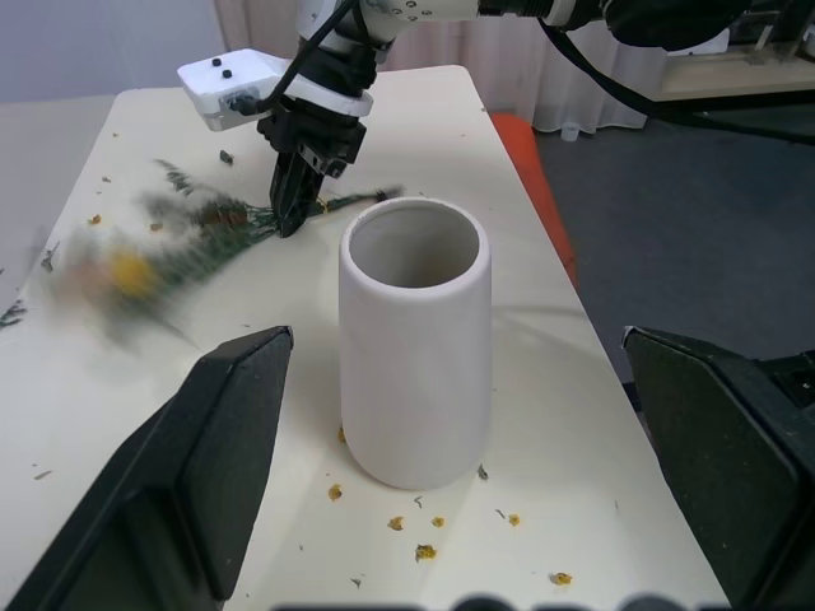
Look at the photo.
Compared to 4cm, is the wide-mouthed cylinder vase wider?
Yes.
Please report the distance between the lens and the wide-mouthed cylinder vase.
18.7cm.
